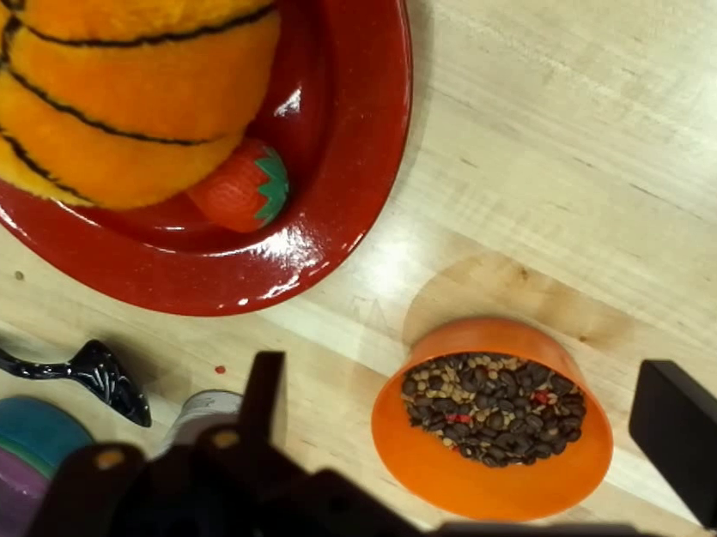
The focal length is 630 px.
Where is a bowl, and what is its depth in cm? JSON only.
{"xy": [483, 493], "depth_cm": 33.6}
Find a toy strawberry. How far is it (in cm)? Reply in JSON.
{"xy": [241, 186], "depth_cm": 27.6}
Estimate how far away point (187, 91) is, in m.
0.212
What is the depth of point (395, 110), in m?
0.261
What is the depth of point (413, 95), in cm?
25.6
